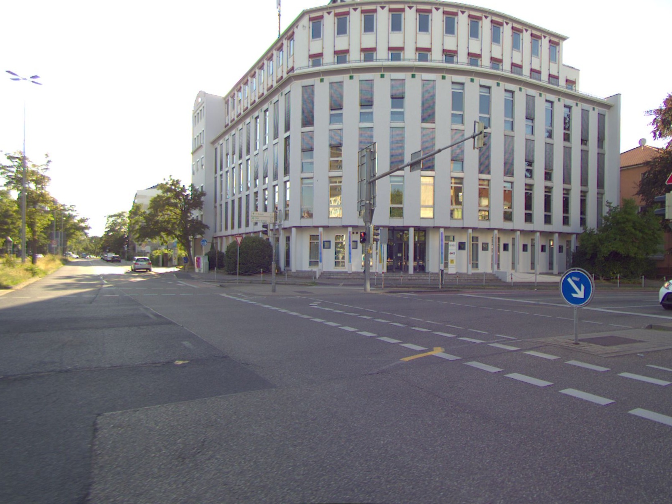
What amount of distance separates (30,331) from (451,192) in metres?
37.5

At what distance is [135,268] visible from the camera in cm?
4476

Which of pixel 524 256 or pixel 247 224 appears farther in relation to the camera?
pixel 247 224

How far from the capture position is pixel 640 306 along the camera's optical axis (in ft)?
45.1

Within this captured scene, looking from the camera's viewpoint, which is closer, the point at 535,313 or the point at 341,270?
the point at 535,313

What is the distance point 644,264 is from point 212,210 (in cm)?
4834

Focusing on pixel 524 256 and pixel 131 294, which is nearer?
pixel 131 294

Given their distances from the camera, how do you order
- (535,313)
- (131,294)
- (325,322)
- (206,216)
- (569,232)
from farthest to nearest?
(206,216)
(569,232)
(131,294)
(535,313)
(325,322)

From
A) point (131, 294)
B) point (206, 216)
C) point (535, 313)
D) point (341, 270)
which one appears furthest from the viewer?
point (206, 216)

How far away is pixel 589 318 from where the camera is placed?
34.5 feet

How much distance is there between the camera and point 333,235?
113 ft

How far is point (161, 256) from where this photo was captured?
60294 millimetres

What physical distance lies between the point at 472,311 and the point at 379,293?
620cm

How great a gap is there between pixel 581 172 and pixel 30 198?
49242 mm

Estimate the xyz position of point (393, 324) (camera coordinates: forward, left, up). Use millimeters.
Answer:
(9021, -1270, -1527)

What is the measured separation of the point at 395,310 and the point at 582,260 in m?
30.0

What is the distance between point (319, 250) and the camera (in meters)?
33.2

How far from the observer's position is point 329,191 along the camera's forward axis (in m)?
37.2

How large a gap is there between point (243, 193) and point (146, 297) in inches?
1211

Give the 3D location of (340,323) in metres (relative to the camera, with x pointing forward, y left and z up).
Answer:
(9.04, -0.11, -1.50)

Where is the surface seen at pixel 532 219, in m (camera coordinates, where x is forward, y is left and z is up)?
(35.08, -16.82, 2.69)

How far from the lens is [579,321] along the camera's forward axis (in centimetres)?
988

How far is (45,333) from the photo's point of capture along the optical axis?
24.4 ft
